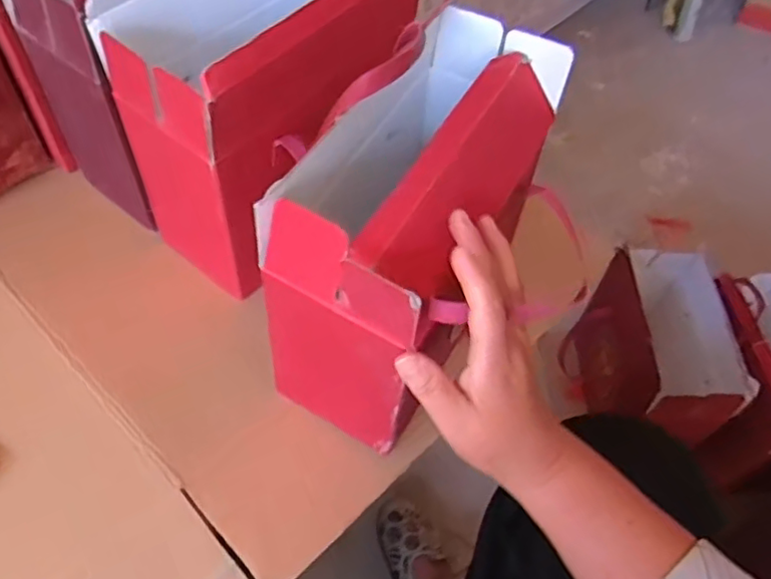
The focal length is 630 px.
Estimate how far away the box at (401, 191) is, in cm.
49.9
